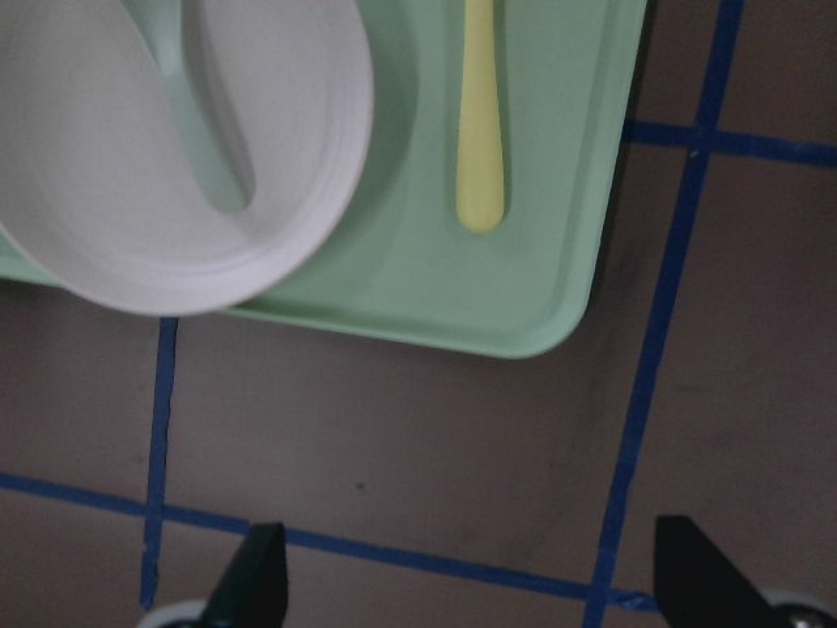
| TCP to the tray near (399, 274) along tool axis (millimeters) | 142 |
| the tray left/right from fingers (millimeters; positive means right) | -24 |
